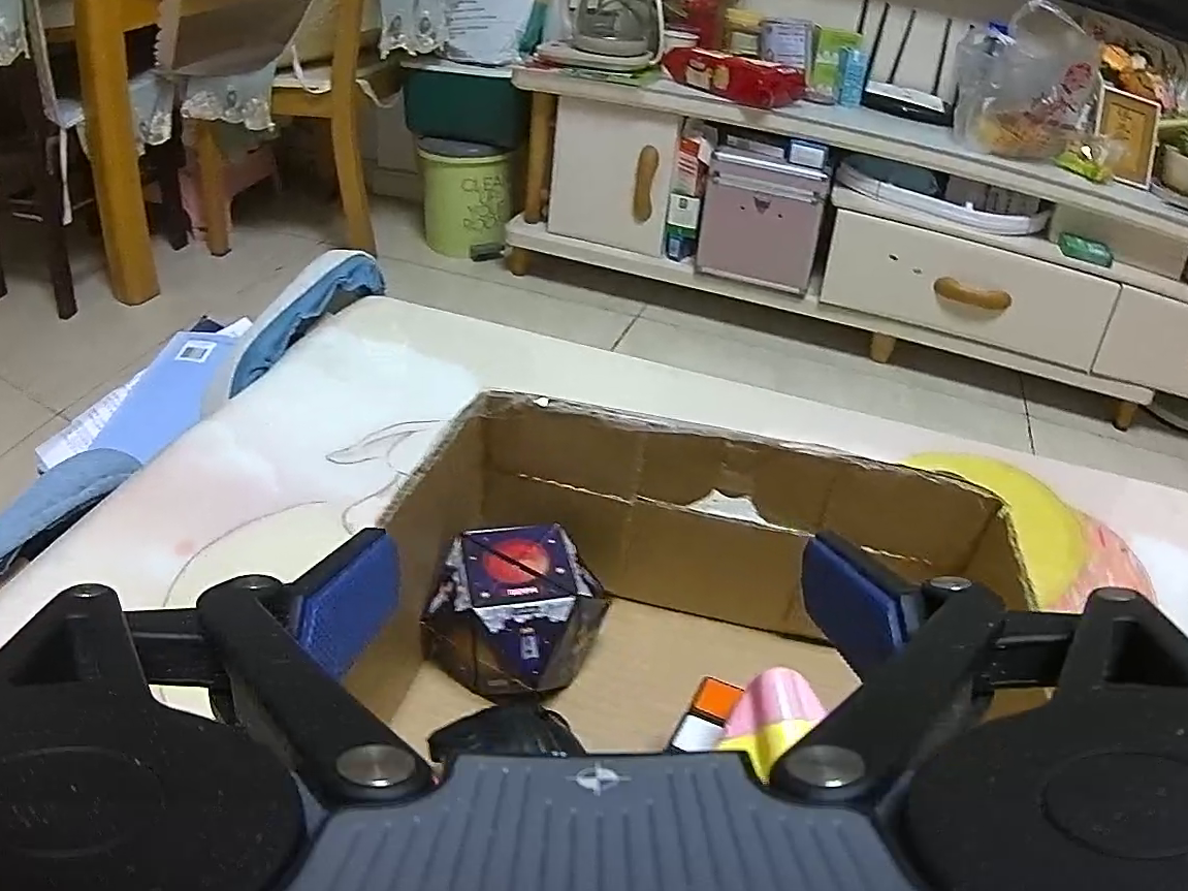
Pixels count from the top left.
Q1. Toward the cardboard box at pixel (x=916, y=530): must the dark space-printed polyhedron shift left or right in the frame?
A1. right

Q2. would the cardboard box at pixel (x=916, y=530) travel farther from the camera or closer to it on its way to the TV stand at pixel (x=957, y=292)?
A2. farther

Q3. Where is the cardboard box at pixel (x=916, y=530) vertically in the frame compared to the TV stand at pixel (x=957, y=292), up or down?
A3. down

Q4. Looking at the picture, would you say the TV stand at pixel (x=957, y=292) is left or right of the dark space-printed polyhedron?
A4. right

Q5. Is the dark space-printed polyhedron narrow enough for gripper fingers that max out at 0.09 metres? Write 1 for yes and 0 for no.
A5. 1

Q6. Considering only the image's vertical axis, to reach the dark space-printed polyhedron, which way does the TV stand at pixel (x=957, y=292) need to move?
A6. down

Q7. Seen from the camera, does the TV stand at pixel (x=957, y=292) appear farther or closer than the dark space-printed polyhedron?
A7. farther

